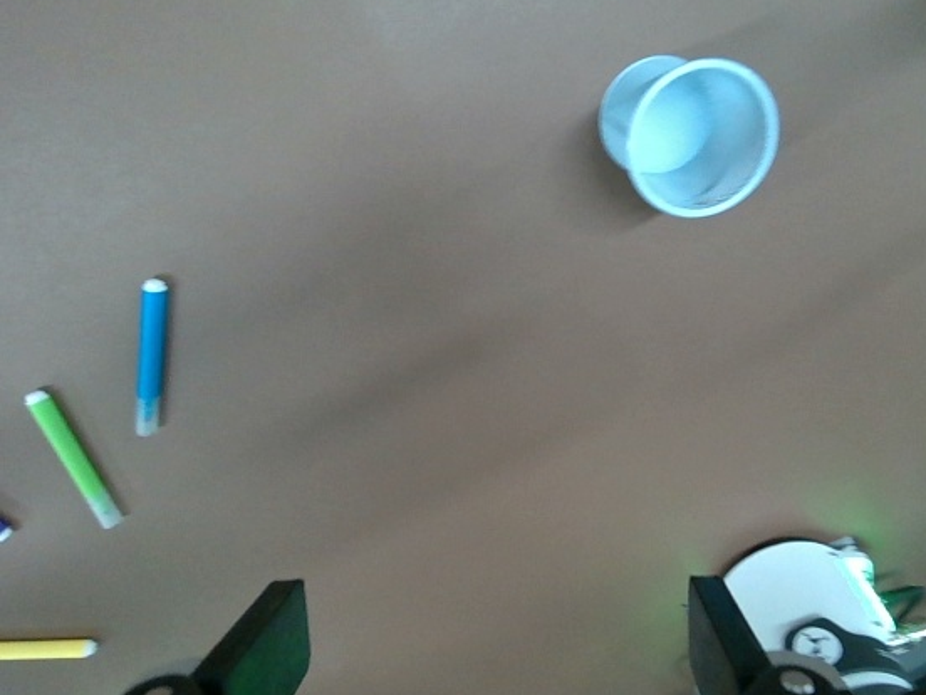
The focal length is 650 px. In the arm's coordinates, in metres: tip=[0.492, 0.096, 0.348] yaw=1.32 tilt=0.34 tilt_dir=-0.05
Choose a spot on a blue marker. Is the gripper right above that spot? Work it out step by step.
Blue marker: pixel (155, 289)
Spot straight below the gripper: (485, 224)
Offset right in the picture: about -0.239 m
Offset up in the picture: about -0.033 m
Picture right, in the arm's axes = (cos(yaw), sin(yaw)) = (cos(1.32), sin(1.32)) = (0.248, 0.969)
Picture up, in the arm's axes = (-sin(yaw), cos(yaw)) = (-0.969, 0.248)
Move = offset right * picture right + offset up * picture up = -0.239 * (0.248, 0.969) + (-0.033) * (-0.969, 0.248) = (-0.027, -0.240) m
New position = tip + move = (0.492, 0.096) + (-0.027, -0.240) = (0.465, -0.144) m
Length of the move = sqrt((-0.027)^2 + (-0.240)^2) = 0.242 m
Lined up (within 0.02 m)? 0.242 >= 0.02, so no
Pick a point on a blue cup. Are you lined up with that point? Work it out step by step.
Blue cup: pixel (691, 126)
Spot straight below the gripper: (485, 224)
Offset right in the picture: about 0.150 m
Offset up in the picture: about 0.068 m
Picture right, in the arm's axes = (cos(yaw), sin(yaw)) = (cos(1.32), sin(1.32)) = (0.248, 0.969)
Picture up, in the arm's axes = (-sin(yaw), cos(yaw)) = (-0.969, 0.248)
Move = offset right * picture right + offset up * picture up = 0.150 * (0.248, 0.969) + 0.068 * (-0.969, 0.248) = (-0.029, 0.162) m
New position = tip + move = (0.492, 0.096) + (-0.029, 0.162) = (0.463, 0.258) m
Length of the move = sqrt((-0.029)^2 + 0.162^2) = 0.165 m
Lined up (within 0.02 m)? 0.165 >= 0.02, so no
